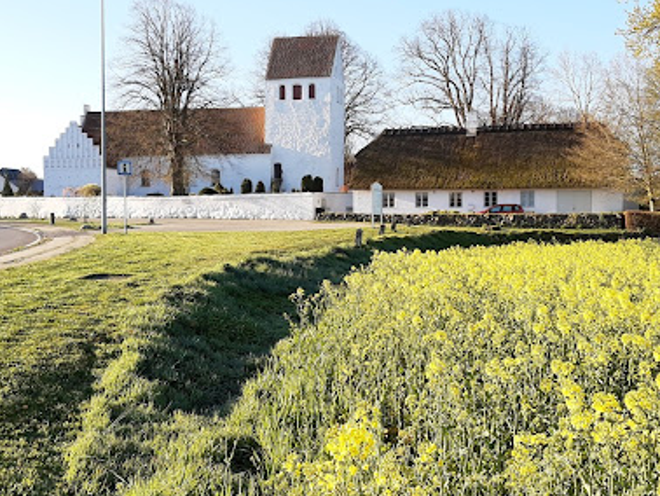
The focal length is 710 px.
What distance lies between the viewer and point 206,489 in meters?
4.84

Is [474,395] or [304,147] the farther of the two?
[304,147]

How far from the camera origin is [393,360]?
6276 mm

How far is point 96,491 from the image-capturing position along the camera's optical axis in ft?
17.1

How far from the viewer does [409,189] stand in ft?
157

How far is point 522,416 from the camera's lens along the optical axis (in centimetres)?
475

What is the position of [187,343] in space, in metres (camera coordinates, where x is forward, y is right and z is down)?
(9.71, -1.93, 1.29)

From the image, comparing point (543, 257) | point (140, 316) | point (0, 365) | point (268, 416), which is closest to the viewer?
point (268, 416)

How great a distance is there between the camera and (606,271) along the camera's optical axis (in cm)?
1078

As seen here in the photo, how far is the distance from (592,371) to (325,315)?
454cm

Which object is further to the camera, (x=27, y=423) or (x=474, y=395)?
(x=27, y=423)

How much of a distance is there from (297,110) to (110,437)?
5321cm

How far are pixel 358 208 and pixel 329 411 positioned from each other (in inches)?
1735

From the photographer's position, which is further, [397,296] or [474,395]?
[397,296]

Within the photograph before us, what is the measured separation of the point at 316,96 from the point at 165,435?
5302 cm

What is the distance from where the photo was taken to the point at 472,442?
421 centimetres

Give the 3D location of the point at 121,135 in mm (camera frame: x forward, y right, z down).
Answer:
(62843, -18333, -9919)

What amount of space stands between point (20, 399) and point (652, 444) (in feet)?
18.9

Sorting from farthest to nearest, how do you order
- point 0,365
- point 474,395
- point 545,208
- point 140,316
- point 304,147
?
point 304,147, point 545,208, point 140,316, point 0,365, point 474,395

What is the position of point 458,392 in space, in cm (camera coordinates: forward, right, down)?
(459, 83, 93)

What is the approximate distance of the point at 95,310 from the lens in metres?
10.9

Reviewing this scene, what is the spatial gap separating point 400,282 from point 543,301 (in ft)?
8.20

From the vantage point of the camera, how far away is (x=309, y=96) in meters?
57.6
